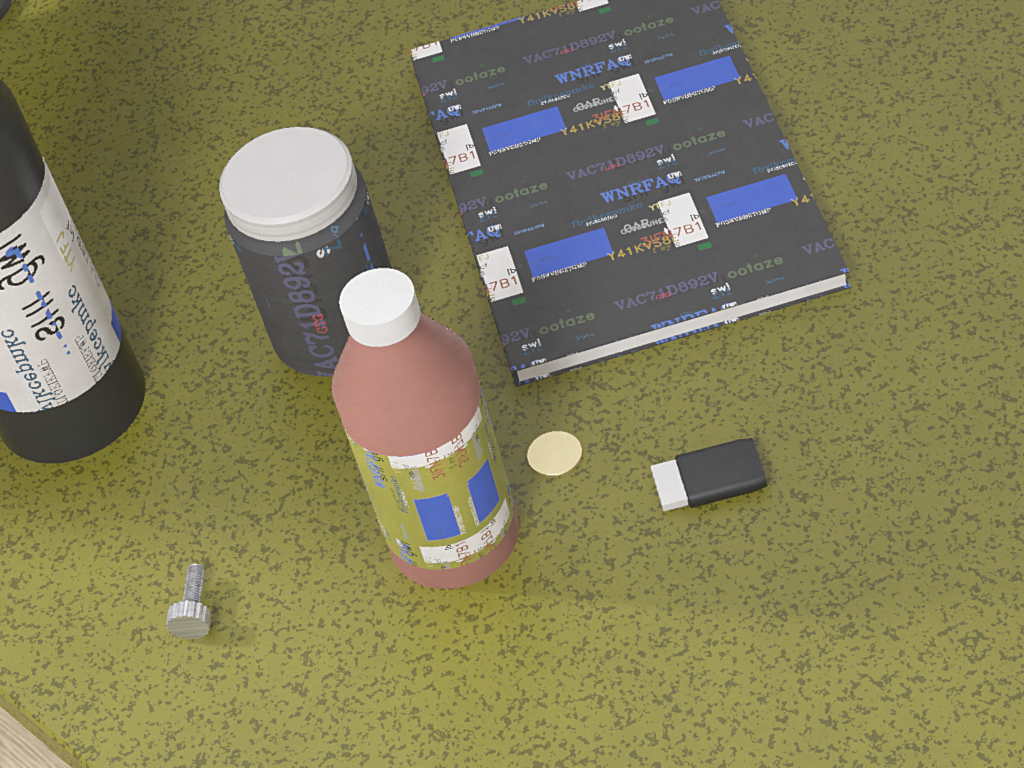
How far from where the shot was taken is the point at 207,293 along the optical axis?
1.110 metres

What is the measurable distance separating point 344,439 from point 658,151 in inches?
8.70

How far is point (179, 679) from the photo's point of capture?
96.1 cm

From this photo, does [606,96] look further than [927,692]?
Yes

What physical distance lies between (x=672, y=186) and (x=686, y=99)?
6.2 centimetres

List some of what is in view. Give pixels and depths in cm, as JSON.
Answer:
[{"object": "book", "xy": [620, 180], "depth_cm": 109.4}, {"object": "plug", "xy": [709, 475], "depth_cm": 97.1}]

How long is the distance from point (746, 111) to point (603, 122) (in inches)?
2.88

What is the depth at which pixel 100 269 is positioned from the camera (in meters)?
1.134

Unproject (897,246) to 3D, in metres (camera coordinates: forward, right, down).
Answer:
(1.051, 0.185, -0.066)

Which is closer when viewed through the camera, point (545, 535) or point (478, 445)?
point (478, 445)

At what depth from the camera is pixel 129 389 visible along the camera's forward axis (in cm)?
105.4

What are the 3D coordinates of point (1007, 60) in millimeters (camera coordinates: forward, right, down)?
(1118, 253, -165)

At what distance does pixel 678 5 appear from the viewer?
46.07 inches

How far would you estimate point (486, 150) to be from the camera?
3.688 ft

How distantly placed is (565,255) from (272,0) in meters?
0.291

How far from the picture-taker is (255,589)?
985 mm

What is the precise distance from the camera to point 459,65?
3.837ft

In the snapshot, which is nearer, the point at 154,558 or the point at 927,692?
the point at 927,692
